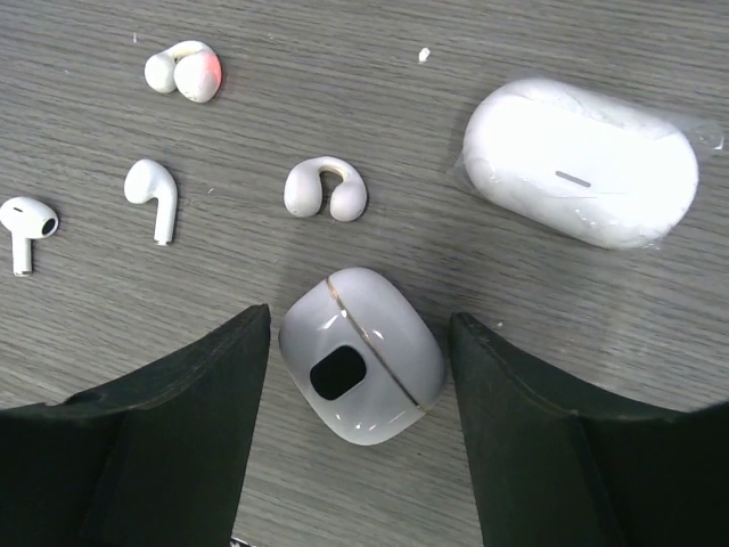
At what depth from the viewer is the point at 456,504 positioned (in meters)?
0.152

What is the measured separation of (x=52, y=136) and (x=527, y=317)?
19.7 centimetres

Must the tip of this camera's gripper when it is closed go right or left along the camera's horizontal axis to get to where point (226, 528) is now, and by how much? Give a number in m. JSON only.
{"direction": "left", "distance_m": 0.031}

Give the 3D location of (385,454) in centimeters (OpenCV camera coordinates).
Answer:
(0.7, 6.3, 15.6)

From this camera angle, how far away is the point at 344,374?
134mm

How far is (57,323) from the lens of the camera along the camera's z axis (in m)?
0.179

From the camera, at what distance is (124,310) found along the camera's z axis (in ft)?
0.570

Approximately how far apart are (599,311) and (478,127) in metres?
0.071

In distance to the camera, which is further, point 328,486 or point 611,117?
point 328,486

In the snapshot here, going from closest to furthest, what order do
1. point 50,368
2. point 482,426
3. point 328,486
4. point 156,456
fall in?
point 156,456, point 482,426, point 328,486, point 50,368

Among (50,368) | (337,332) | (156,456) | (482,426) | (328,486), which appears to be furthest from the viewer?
(50,368)

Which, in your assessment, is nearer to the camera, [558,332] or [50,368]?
[558,332]

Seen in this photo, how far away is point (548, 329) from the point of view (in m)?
0.147

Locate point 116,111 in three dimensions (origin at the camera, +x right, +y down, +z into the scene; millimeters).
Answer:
(-99, -64, 175)

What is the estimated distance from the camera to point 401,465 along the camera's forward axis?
0.508 ft

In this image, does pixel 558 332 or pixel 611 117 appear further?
pixel 558 332

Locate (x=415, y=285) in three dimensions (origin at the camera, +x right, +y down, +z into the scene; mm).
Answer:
(17, 4, 154)

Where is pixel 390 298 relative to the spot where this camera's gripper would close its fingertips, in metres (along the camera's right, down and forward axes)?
(0.010, -0.010, -0.011)

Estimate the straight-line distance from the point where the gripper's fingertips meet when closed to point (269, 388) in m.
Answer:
0.043

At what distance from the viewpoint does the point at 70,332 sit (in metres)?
0.178

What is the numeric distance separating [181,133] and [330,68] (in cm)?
6.2

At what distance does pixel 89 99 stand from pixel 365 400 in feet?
0.525

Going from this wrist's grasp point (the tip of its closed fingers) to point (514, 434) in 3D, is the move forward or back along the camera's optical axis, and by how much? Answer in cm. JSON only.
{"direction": "back", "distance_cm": 6.3}

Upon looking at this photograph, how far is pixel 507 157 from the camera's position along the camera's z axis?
0.421 feet

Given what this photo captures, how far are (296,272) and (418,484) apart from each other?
3.37 inches

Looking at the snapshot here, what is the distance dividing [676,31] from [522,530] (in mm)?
154

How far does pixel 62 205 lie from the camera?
0.586ft
